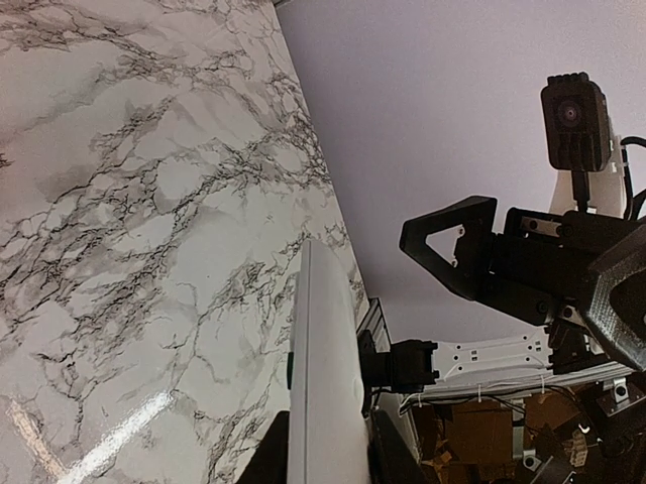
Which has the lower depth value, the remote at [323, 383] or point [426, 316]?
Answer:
The remote at [323, 383]
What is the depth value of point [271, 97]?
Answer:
515 mm
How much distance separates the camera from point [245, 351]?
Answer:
355 mm
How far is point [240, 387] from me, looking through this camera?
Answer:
333 mm
